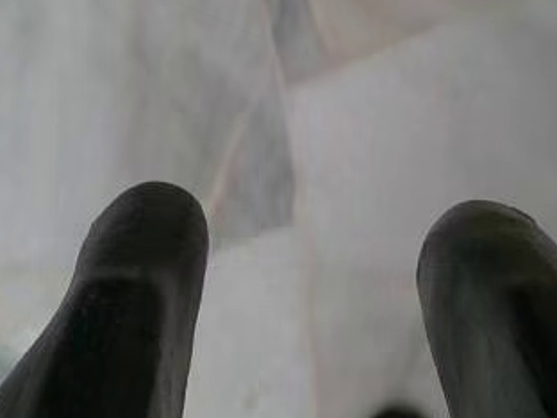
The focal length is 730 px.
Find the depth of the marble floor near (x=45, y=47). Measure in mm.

718 millimeters.

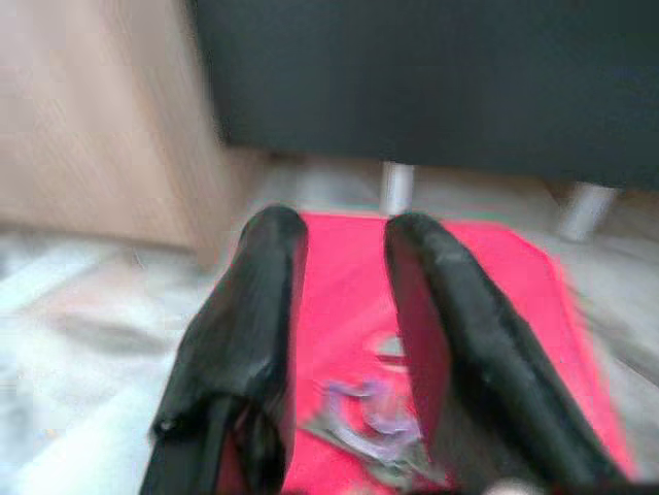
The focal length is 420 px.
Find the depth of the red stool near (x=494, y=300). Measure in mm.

66 millimeters.

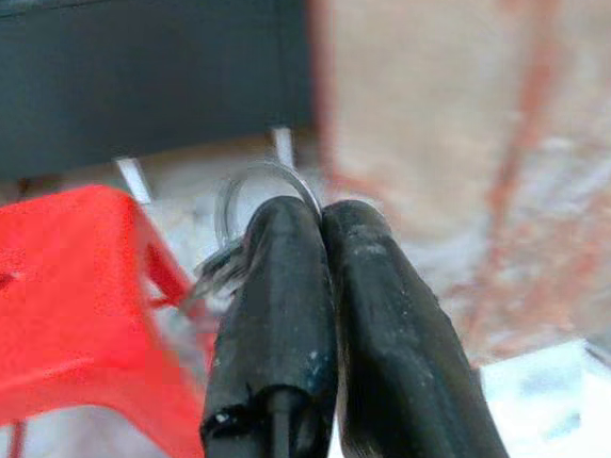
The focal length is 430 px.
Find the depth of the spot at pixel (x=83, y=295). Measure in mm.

428 millimeters.

